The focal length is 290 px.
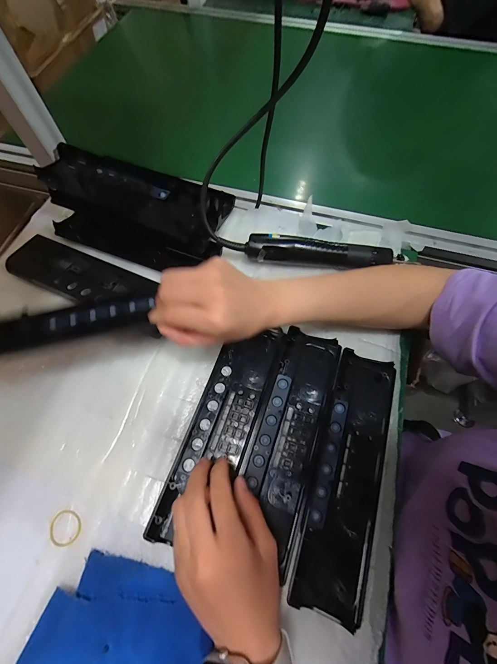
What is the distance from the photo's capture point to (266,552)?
9.18 inches

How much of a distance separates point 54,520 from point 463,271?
0.494m

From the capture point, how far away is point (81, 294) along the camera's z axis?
1.208 feet

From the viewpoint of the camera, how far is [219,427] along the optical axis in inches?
12.68

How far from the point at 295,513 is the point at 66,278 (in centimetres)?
39.1

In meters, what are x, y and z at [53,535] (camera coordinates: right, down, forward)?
(-0.190, 0.198, 0.281)

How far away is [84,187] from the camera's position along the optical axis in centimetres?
40.0

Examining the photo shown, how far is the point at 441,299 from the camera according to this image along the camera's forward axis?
1.020 feet

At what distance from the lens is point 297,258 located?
397mm

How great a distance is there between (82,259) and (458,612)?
0.520m

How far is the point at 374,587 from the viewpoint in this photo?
0.880 feet

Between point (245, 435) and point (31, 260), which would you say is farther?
point (31, 260)

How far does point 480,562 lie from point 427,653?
8.1 cm

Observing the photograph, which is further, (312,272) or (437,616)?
(312,272)

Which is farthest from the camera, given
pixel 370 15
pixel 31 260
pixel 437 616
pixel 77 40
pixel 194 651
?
pixel 77 40

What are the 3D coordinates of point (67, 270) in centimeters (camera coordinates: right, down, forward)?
(-24.0, -8.1, 38.4)

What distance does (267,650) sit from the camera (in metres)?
0.207

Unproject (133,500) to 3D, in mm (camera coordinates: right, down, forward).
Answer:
(-118, 172, 296)

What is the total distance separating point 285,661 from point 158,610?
114mm

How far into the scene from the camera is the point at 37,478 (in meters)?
0.303

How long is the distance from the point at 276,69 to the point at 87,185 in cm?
28.2

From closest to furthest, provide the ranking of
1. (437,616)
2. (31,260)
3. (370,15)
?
(437,616) → (31,260) → (370,15)

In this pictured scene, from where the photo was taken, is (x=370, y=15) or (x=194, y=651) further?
(x=370, y=15)
